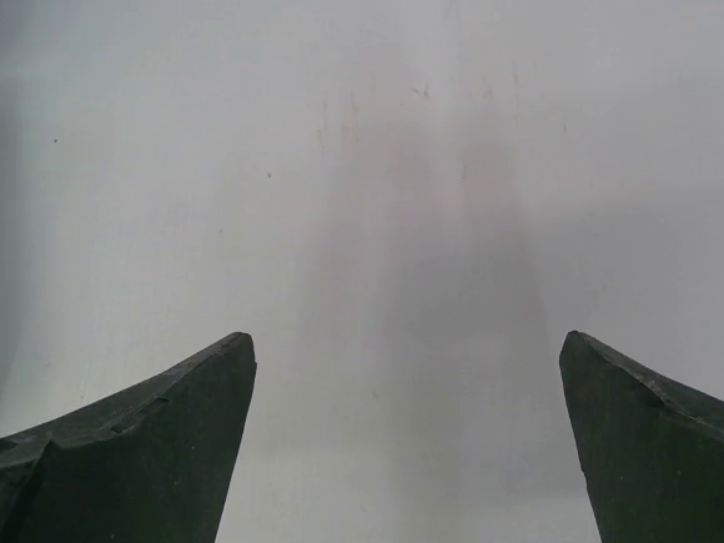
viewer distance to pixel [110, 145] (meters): 0.318
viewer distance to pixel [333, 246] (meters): 0.257
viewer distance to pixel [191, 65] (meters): 0.339
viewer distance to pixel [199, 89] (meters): 0.327
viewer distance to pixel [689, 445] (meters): 0.077
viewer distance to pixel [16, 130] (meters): 0.340
